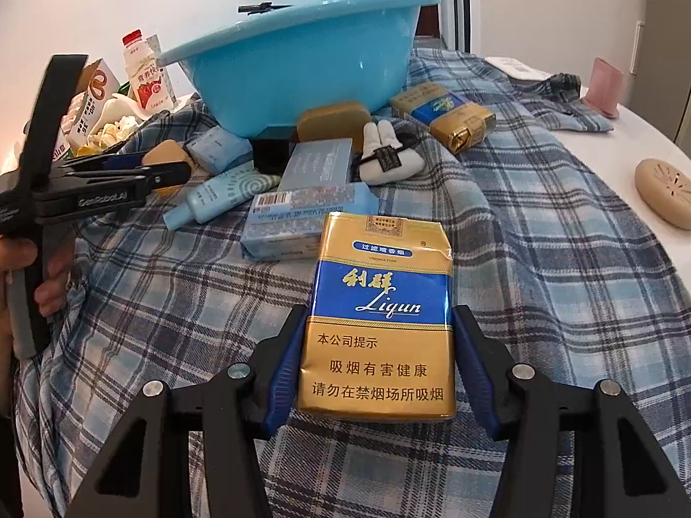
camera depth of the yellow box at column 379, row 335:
10.3 cm
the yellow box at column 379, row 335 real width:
5.1 cm
